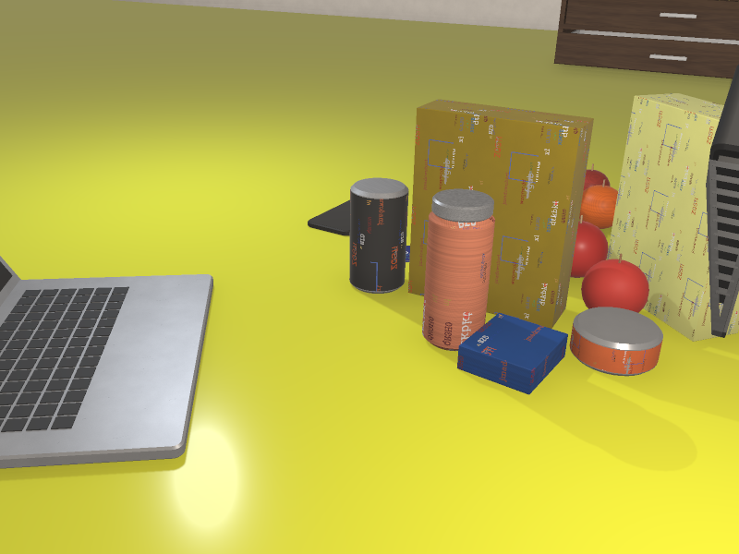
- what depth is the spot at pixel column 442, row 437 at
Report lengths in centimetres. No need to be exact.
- 61 cm
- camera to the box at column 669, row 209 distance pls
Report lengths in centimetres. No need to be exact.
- 77 cm
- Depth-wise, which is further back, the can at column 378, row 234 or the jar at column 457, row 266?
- The can
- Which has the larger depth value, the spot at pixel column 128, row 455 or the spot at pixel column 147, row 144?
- The spot at pixel column 147, row 144
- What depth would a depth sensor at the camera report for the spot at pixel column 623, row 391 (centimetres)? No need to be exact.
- 68 cm
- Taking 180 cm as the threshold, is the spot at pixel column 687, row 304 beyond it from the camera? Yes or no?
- No
